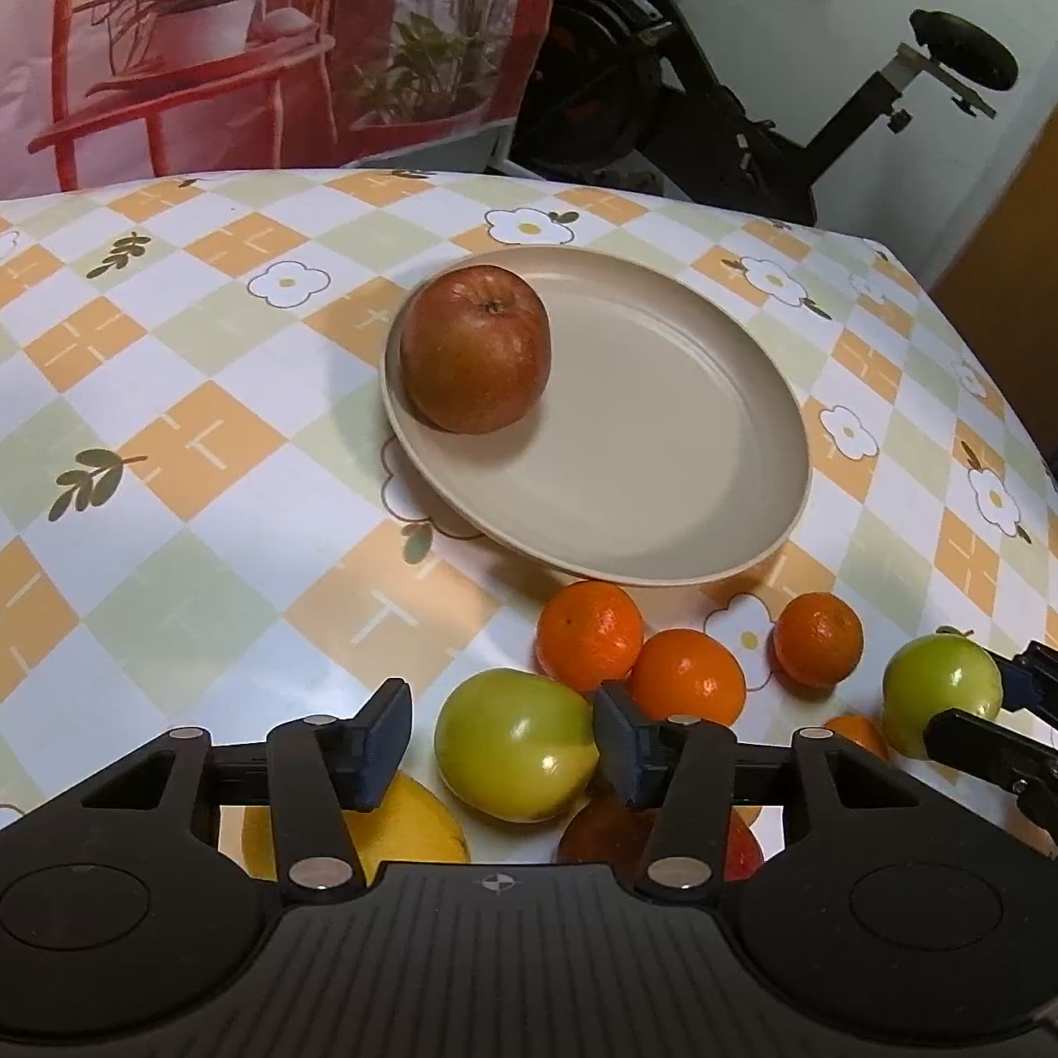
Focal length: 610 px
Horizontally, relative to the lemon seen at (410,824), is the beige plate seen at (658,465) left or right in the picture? Right.
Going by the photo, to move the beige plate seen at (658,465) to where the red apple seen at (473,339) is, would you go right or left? Left.
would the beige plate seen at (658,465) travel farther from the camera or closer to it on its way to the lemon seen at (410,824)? Closer.
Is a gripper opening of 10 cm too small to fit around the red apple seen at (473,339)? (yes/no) No.
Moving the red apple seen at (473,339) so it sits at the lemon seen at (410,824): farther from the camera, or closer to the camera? Closer.
